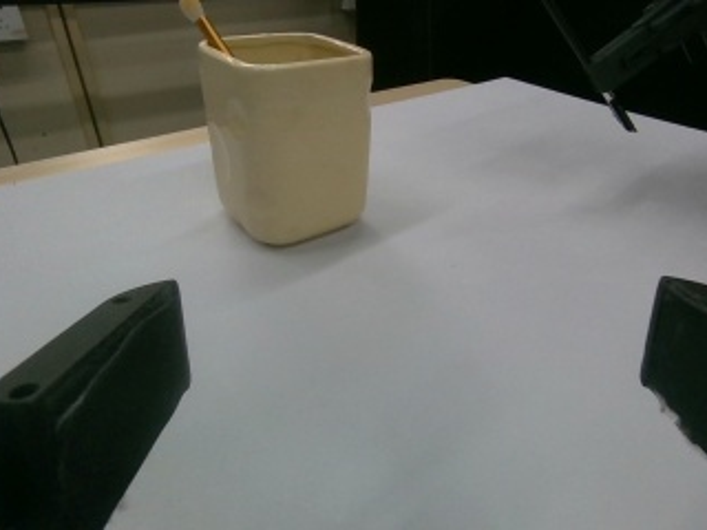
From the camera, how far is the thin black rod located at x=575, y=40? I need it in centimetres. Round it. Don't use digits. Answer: thirty-three centimetres
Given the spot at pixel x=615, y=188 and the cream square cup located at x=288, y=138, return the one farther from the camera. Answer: the spot at pixel x=615, y=188
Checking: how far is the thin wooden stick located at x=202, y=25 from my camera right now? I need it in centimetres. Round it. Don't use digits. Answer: twenty-seven centimetres
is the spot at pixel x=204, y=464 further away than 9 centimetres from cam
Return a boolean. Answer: true
